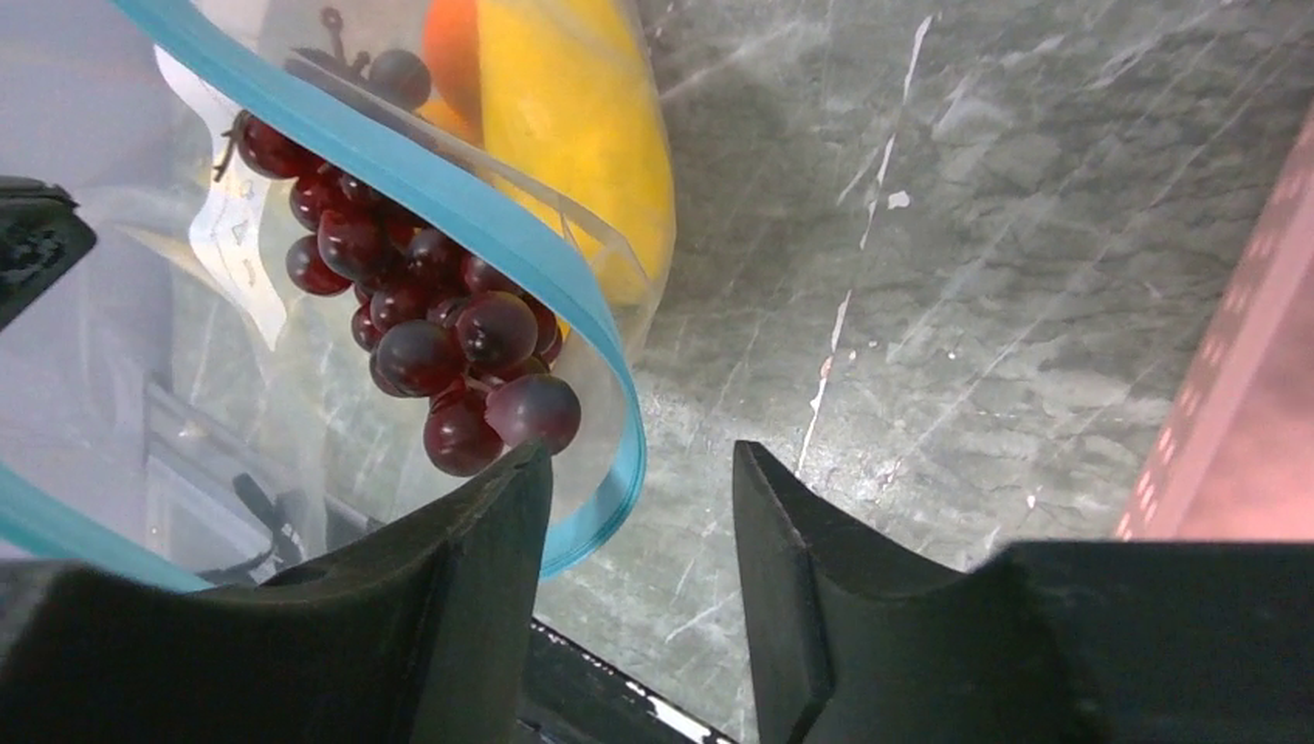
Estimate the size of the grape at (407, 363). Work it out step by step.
Physical span ~ 2.3 cm
Edges: (377, 379), (455, 340)
Span in pixels = sqrt((455 - 377)**2 + (379 - 340)**2) = 87 px
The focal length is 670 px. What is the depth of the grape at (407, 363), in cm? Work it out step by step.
Distance = focal length * physical span / span in pixels = 670 * 2.3 / 87 = 17.7 cm
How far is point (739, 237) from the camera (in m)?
0.28
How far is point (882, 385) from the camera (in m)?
0.26
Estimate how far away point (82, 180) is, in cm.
46.4
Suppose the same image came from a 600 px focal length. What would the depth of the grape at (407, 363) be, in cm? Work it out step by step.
Distance = focal length * physical span / span in pixels = 600 * 2.3 / 87 = 15.9 cm
